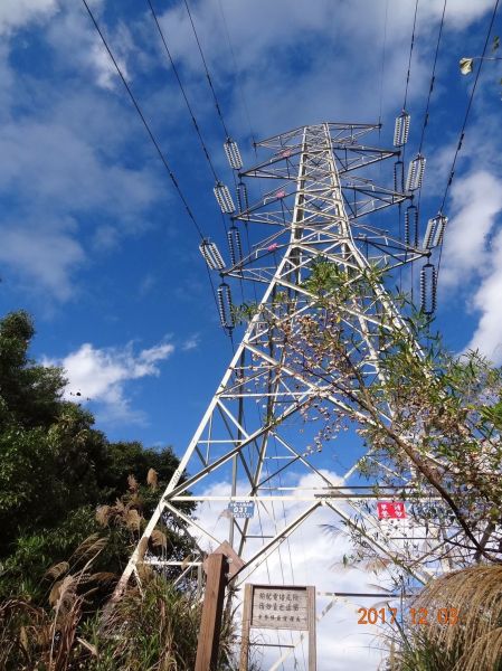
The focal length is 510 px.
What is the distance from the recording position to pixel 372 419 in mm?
3830

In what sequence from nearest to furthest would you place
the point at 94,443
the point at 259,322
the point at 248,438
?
the point at 259,322 < the point at 248,438 < the point at 94,443

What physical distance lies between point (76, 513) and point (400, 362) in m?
9.23

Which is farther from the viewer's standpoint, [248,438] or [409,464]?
[248,438]

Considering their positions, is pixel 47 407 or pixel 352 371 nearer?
pixel 352 371

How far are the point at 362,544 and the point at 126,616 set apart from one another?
91.5 inches

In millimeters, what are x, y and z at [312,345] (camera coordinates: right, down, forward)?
(495, 76, 4121)

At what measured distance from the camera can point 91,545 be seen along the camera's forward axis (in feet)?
16.5

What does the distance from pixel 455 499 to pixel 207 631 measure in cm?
200

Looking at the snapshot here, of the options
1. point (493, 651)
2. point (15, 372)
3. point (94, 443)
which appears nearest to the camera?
point (493, 651)

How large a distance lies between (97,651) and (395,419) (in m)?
3.03

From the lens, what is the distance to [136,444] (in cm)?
1889

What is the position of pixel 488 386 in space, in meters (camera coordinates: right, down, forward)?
(1.67, 0.36, 3.60)

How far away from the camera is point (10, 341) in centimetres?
1205

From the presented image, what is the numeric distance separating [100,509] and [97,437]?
977 cm

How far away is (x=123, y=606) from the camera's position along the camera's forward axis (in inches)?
192

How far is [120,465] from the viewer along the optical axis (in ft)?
57.1

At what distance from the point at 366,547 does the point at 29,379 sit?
12232mm

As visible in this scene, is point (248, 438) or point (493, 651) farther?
point (248, 438)

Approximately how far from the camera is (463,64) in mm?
2410

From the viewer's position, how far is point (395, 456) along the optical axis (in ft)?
12.3

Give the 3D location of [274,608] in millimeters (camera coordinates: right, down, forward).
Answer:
(311, 3620, 6785)

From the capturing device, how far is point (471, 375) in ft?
11.8
